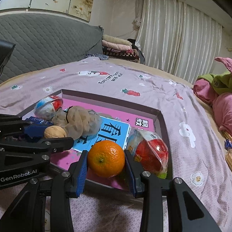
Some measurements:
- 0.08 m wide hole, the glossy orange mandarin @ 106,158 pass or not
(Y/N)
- Y
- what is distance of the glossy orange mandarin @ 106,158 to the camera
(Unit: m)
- approximately 0.096 m
